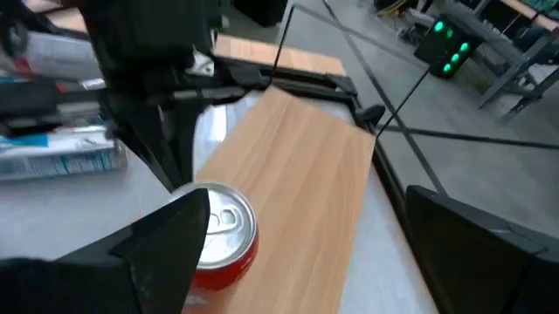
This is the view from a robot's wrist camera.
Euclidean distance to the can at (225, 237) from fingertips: 7.5 centimeters
